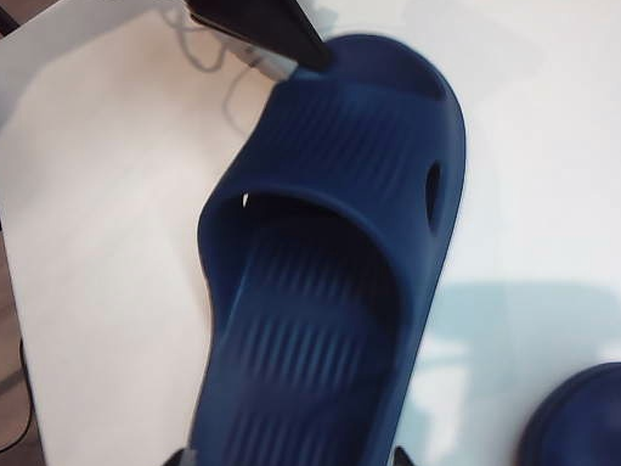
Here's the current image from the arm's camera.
(1) Not the pixel distance, the real one: how far is the point at (x=221, y=303) from the point at (x=79, y=228)? Roughly is fine.
Solution: about 151 mm
(2) Distance, the point at (x=538, y=415) to the point at (x=43, y=397)? Roughly is fine.
Solution: about 263 mm
(3) the point at (x=538, y=415) or the point at (x=221, y=303) nearer to camera
Solution: the point at (x=538, y=415)
